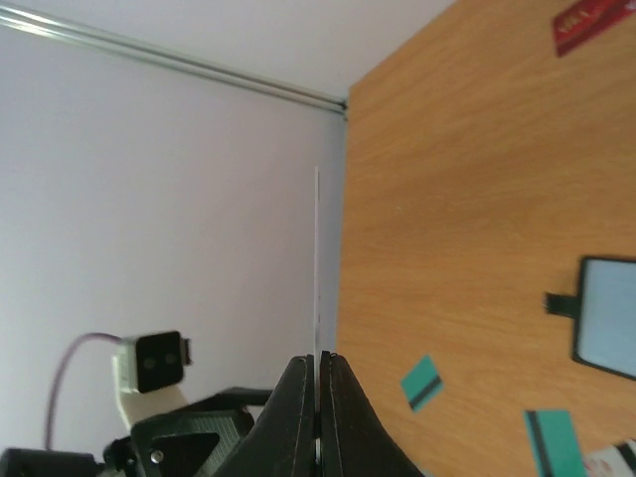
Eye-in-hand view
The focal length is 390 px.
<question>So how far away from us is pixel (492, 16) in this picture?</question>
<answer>approx. 52.7 cm</answer>
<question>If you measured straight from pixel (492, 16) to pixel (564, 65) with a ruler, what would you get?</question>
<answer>approx. 15.4 cm</answer>
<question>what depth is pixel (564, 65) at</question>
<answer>approx. 42.5 cm</answer>
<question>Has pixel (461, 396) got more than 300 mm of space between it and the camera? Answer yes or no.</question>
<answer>yes</answer>
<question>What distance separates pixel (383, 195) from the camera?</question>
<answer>approx. 72.0 cm</answer>
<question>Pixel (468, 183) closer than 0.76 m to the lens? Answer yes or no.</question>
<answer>yes</answer>
